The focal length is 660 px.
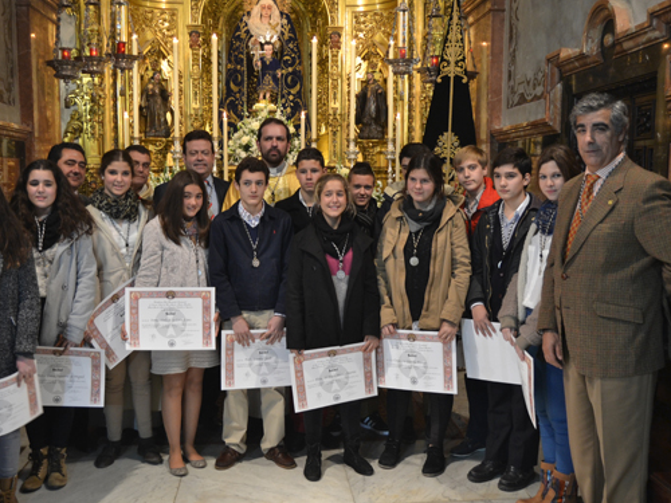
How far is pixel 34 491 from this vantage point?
3.29 m

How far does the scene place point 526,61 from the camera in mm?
5646

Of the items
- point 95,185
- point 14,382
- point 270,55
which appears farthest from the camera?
point 270,55

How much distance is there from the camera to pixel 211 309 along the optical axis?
10.9 feet

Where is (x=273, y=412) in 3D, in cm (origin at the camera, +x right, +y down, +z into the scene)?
(-35, 90, 366)

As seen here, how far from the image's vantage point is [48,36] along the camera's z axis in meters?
6.29

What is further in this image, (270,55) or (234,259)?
(270,55)

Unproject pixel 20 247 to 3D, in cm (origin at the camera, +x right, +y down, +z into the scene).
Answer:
(-140, -2, 287)

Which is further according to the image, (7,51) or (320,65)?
(320,65)

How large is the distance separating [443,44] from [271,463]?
348cm

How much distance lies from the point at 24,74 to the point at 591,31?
15.4ft

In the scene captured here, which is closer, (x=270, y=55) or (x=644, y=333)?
(x=644, y=333)

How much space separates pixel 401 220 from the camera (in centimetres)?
352

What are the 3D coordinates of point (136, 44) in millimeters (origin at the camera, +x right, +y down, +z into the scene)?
(-2307, -2390, 7577)

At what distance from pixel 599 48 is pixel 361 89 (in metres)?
4.36

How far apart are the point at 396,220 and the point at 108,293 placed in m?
1.59

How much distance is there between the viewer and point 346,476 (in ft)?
11.5

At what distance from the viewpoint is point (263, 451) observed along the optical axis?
3730 millimetres

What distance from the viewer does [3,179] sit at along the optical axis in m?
5.39

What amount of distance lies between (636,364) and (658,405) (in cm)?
138

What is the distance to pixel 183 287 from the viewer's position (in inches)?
131

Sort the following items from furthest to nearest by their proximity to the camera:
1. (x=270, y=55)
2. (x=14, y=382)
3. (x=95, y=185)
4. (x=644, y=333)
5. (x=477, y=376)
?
(x=270, y=55), (x=95, y=185), (x=477, y=376), (x=14, y=382), (x=644, y=333)

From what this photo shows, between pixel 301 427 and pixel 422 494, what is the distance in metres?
0.90
